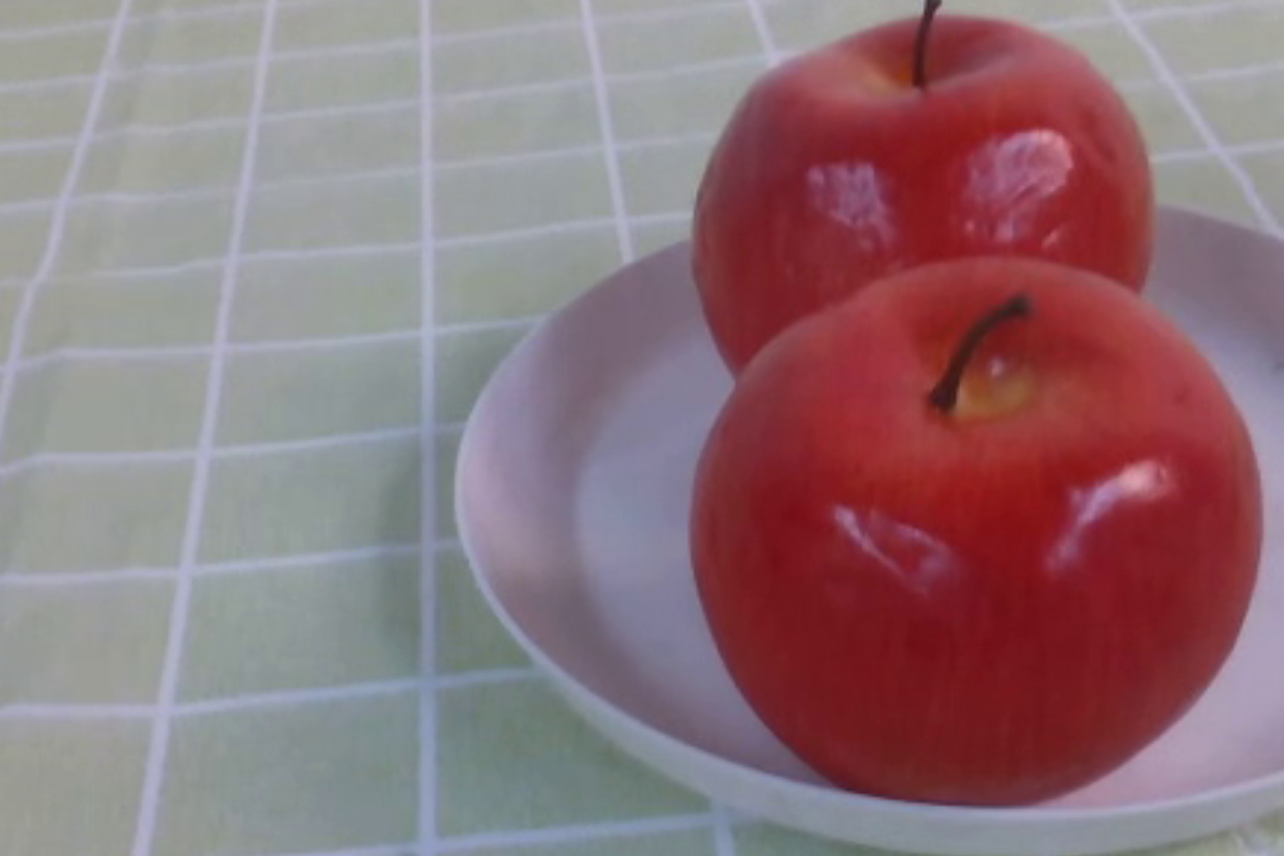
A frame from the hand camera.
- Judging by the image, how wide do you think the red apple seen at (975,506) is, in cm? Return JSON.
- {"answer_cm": 7.9}
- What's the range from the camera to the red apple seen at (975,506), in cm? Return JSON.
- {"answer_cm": 23.2}
